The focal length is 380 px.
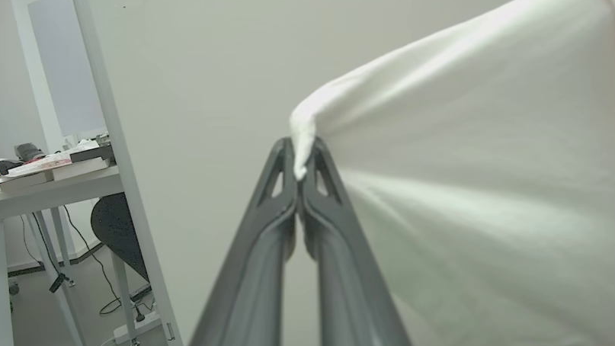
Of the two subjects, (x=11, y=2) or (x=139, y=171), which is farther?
(x=11, y=2)

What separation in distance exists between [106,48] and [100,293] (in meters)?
2.007

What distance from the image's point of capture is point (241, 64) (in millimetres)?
566

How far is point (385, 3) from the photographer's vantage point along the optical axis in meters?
0.544

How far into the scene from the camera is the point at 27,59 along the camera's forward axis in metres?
2.263

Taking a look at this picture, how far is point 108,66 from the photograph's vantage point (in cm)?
56.4

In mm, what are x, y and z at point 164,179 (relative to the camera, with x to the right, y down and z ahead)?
(-242, 11, 619)

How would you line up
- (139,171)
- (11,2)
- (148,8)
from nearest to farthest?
(148,8) < (139,171) < (11,2)

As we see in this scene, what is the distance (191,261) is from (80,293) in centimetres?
201.8

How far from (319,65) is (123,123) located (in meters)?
0.337

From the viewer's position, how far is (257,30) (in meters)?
0.552

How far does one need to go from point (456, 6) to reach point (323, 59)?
213mm

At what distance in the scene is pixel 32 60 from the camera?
2.276m

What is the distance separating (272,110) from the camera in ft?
1.926

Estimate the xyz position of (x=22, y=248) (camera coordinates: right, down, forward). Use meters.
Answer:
(-2.179, 0.584, 2.756)

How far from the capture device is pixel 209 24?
0.550 m

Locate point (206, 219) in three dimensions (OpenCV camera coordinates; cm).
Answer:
(-17.3, 7.9, 64.2)

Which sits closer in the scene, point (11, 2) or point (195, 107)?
point (195, 107)

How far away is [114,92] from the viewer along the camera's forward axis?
1.885 ft

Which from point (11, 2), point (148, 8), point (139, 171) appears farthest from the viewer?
point (11, 2)

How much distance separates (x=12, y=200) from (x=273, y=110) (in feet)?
2.246

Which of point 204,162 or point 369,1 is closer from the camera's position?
point 369,1

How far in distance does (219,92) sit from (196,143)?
9.3cm
